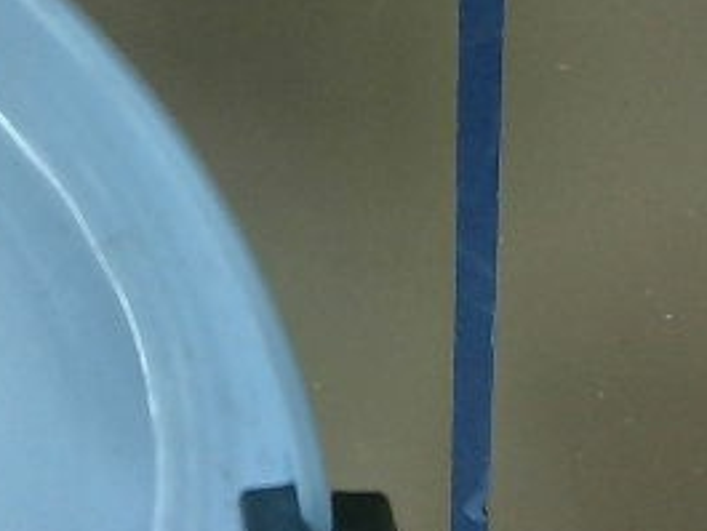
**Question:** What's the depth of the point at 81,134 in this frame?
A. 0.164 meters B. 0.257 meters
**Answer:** A

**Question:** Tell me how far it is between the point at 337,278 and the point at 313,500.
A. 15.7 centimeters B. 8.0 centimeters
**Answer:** A

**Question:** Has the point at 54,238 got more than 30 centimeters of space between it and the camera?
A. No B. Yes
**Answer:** A

